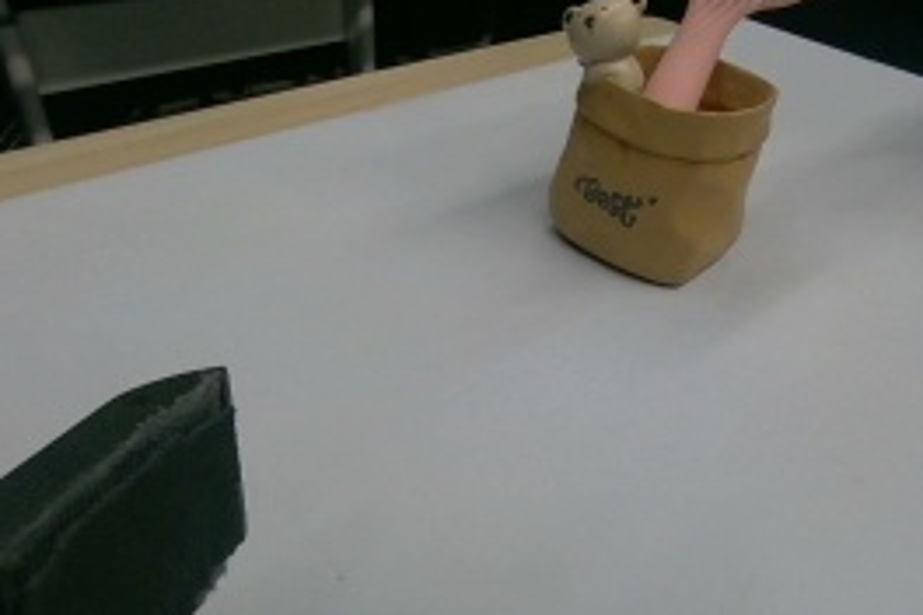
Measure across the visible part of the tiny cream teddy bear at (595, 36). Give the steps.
True span ~ 2.7 cm
Opposite edges: (567, 35), (636, 38)
Apparent span = sqrt((636 - 567)**2 + (38 - 35)**2) = 69 px
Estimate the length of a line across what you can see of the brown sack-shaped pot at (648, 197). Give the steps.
True span ~ 7.5 cm
Opposite edges: (569, 137), (746, 189)
Apparent span = sqrt((746 - 569)**2 + (189 - 137)**2) = 184 px
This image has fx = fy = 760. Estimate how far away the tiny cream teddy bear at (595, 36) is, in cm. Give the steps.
Distance = focal length * true span / apparent span = 760 * 2.7 / 69 = 29.7 cm
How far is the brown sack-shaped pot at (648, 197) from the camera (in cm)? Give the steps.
Distance = focal length * true span / apparent span = 760 * 7.5 / 184 = 31.0 cm
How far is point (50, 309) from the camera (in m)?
0.274
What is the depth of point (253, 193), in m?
0.352
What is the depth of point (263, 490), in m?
0.221
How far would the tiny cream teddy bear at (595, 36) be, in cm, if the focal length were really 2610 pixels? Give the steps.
Distance = focal length * true span / apparent span = 2610 * 2.7 / 69 = 102.1 cm
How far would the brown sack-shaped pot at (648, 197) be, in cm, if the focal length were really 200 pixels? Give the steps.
Distance = focal length * true span / apparent span = 200 * 7.5 / 184 = 8.2 cm
